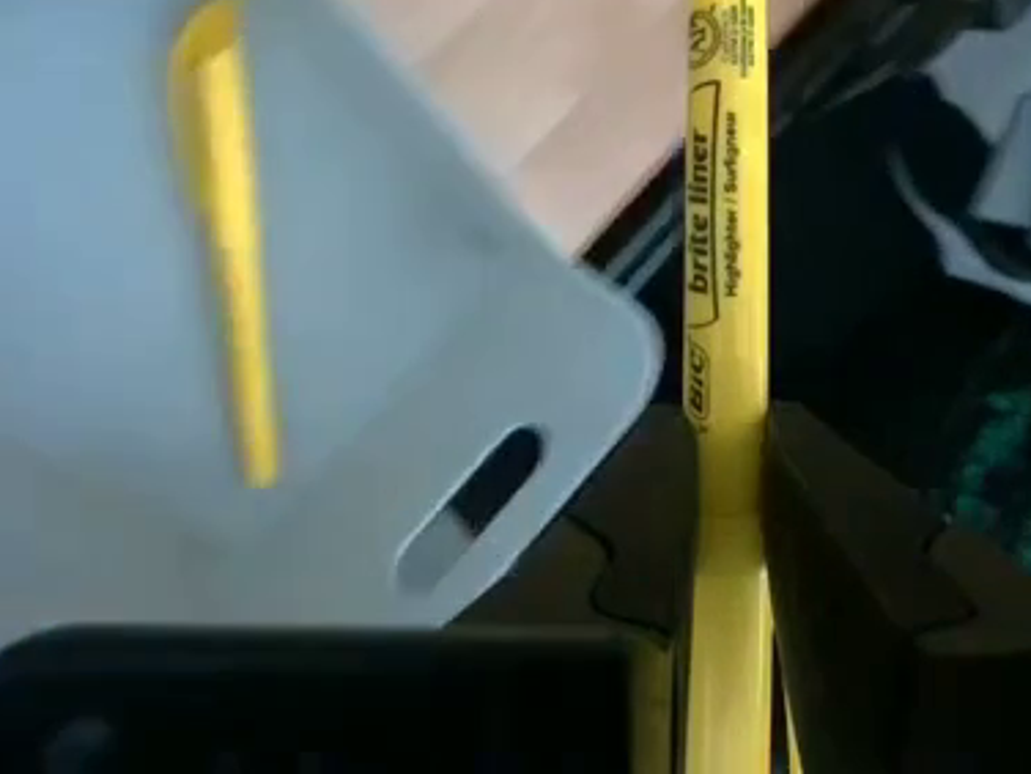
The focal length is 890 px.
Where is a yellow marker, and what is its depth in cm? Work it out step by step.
Pixel: (719, 198)
Edges: (684, 315), (769, 315)
Size in the image = 769 − 684 = 85 px
Real size ≈ 1.0 cm
Distance = focal length × real size ÷ size in the image = 890 × 1.0 ÷ 85 = 10.5 cm
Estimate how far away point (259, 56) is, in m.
0.229
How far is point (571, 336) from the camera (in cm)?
26.7
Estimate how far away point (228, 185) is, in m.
0.228
